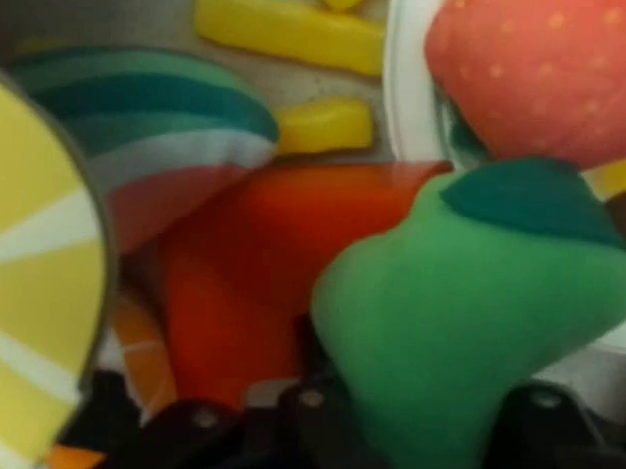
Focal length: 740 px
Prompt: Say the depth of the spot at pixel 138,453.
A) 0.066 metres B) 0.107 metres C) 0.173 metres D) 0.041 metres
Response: B

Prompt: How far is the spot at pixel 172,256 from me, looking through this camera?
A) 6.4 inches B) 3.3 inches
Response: A

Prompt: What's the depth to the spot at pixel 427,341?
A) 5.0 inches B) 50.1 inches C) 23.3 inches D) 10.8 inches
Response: A

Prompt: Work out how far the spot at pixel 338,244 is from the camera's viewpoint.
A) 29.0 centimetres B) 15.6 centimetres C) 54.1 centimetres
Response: B

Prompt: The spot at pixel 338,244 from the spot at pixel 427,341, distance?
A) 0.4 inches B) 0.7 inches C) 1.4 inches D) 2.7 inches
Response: C

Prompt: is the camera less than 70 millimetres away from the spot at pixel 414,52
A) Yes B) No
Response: B

